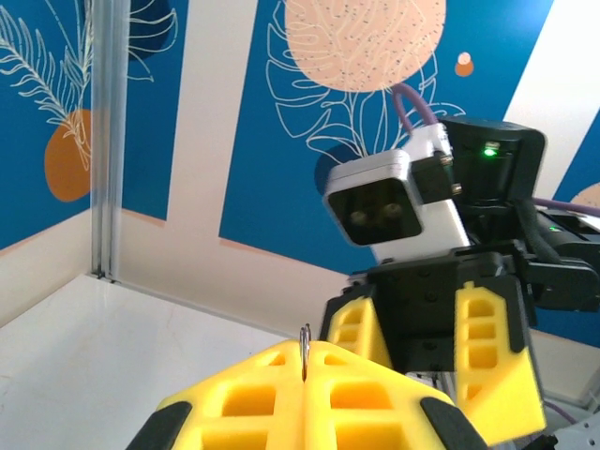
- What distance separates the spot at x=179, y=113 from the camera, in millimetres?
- 654 mm
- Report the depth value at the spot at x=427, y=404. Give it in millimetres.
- 62 mm
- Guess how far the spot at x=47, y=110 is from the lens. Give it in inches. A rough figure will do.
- 22 in
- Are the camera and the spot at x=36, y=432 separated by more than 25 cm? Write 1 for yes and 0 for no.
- 1
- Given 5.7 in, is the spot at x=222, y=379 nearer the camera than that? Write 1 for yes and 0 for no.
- 1
